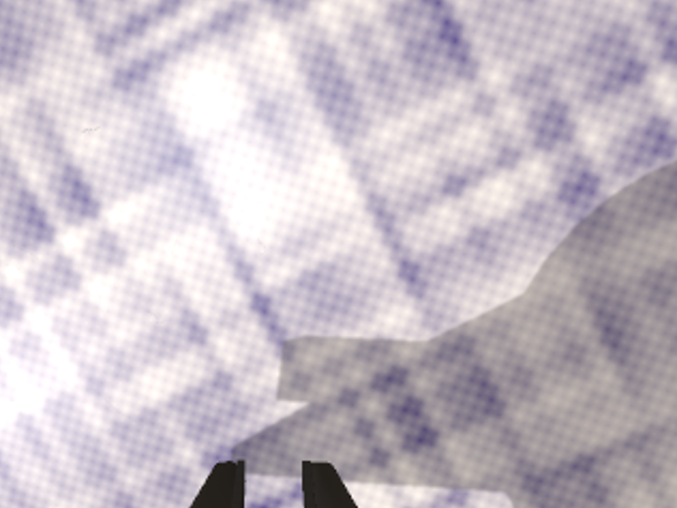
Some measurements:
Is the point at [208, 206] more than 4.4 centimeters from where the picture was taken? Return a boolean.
true
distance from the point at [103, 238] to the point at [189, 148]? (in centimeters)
2.0 centimeters or so.
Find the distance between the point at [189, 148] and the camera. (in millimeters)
I'd estimate 92 millimeters.
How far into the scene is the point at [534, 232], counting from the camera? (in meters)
The depth is 0.095 meters.
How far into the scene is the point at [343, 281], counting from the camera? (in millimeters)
95 millimeters from the camera.
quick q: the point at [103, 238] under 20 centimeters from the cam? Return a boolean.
true
